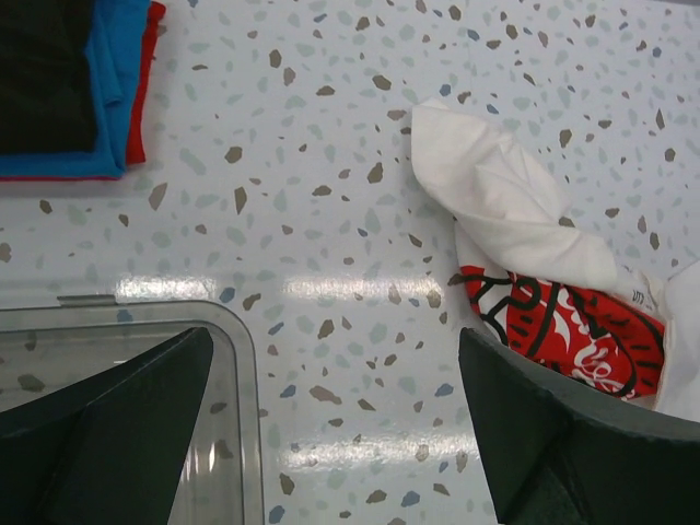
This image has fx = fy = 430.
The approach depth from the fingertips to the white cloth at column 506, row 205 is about 20.7 centimeters.
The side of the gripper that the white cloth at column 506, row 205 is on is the right.
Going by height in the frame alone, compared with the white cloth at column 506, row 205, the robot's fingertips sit lower.
